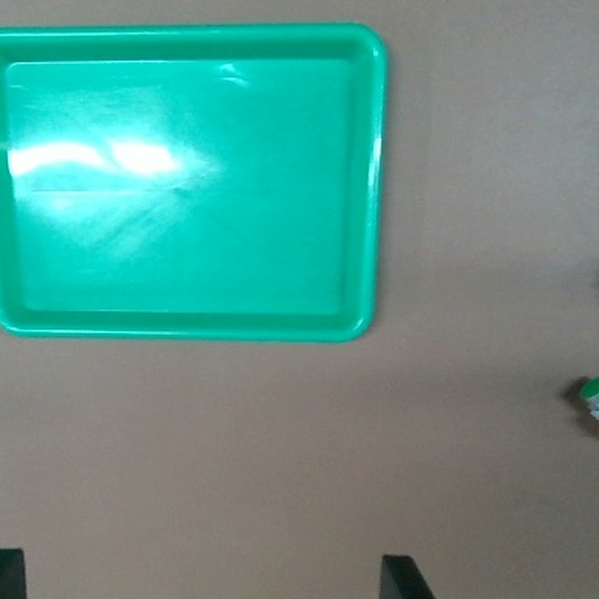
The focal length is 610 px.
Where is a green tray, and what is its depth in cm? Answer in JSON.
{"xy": [182, 182], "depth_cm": 52.3}
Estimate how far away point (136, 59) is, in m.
0.499
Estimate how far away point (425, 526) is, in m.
0.592
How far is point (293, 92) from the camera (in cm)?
50.0
